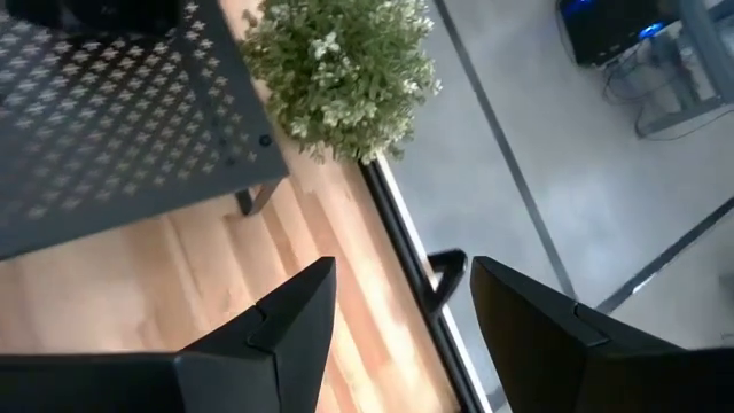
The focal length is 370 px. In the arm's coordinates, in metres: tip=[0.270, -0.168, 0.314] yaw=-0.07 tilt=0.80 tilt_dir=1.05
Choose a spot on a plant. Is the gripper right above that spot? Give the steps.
Plant: pixel (333, 51)
Spot straight below the gripper: (259, 321)
Gap right in the picture ≈ 0.011 m
Gap up in the picture ≈ 0.196 m
Picture right, in the arm's axes = (cos(yaw), sin(yaw)) = (cos(-0.07), sin(-0.07)) = (0.998, -0.070)
Picture up, in the arm's axes = (-sin(yaw), cos(yaw)) = (0.070, 0.998)
Move = gap right × picture right + gap up × picture up = 0.011 × (0.998, -0.070) + 0.196 × (0.070, 0.998) = (0.025, 0.195) m
Goal = tip + move = (0.270, -0.168) + (0.025, 0.195) = (0.295, 0.027) m
Distance to move = √(0.025² + 0.195²) = 0.197 m
Lined up (within 0.02 m)? 0.197 ≥ 0.02, so no
